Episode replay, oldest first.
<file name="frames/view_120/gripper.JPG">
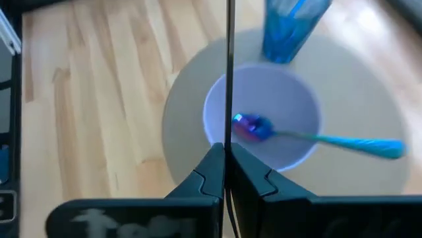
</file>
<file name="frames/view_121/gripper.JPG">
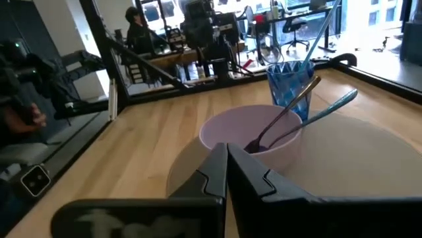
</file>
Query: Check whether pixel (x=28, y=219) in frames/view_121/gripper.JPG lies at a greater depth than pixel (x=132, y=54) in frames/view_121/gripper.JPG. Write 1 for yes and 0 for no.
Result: 0
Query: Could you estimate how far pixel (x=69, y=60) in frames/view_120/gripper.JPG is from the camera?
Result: 42.5 centimetres
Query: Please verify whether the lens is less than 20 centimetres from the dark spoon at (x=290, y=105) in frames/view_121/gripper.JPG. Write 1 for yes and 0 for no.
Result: 0
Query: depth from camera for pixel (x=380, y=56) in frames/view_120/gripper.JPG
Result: 37.1 centimetres
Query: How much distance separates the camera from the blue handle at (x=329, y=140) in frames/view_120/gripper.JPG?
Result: 23.7 centimetres
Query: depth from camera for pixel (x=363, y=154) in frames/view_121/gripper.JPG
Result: 32.1 centimetres
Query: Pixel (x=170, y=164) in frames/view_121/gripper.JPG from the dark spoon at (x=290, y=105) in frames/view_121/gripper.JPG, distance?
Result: 23.4 centimetres
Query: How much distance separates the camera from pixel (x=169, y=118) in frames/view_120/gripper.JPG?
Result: 36.0 centimetres
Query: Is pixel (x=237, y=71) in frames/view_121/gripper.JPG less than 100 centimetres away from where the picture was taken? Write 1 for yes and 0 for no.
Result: 1
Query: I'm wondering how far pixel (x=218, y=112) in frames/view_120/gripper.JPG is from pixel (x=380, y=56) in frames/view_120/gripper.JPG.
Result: 31.2 centimetres
